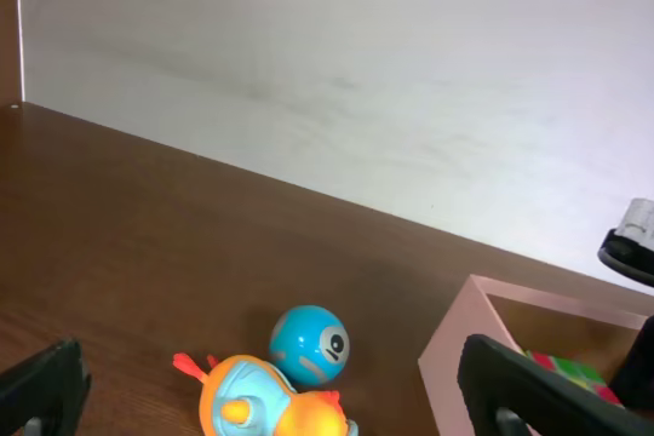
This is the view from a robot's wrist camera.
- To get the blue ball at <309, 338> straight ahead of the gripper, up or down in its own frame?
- down
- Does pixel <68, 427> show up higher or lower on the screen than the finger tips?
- lower
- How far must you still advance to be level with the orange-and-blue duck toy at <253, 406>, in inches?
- 3.2 in
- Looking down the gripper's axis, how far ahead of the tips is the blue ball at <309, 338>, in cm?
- 14.0 cm
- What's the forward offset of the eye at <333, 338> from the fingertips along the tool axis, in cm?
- 14.3 cm
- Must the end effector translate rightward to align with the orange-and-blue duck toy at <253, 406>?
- nope
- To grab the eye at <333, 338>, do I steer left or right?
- right
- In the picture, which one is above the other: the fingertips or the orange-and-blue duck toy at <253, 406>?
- the fingertips
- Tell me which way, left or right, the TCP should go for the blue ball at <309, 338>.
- right
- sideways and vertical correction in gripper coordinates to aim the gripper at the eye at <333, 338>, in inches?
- right: 1.6 in / down: 5.0 in
